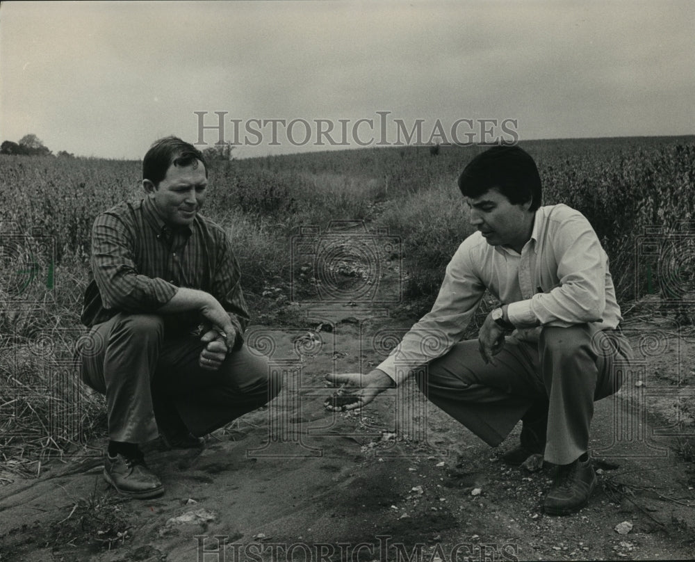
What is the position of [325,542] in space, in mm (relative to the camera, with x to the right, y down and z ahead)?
(-84, 1000, 2654)

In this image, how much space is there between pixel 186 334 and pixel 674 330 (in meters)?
3.42

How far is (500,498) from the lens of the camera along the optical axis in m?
2.97

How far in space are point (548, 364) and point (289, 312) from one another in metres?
3.67

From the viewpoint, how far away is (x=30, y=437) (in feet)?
12.2

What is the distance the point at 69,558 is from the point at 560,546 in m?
1.83

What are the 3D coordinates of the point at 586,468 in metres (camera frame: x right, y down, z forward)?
(0.99, 0.78, 2.88)

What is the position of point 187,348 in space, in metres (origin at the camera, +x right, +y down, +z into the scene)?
(-0.77, 0.33, 3.34)

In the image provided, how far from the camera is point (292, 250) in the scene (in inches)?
301

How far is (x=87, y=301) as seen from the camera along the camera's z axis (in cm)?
343

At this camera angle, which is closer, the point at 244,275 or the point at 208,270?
the point at 208,270

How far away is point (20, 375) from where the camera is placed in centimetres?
410

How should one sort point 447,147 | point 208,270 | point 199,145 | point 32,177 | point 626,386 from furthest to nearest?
point 447,147 → point 32,177 → point 199,145 → point 626,386 → point 208,270

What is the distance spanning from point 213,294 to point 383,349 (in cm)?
220

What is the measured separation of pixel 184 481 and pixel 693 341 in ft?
11.3

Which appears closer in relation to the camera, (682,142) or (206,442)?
(206,442)

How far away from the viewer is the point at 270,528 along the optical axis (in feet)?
9.07

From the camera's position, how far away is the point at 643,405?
157 inches

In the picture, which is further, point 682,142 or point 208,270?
point 682,142

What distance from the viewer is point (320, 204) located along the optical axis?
9320mm

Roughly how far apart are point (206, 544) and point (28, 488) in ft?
3.60

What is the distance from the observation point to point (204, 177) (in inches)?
131

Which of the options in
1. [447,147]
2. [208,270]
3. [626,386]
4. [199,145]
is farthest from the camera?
[447,147]
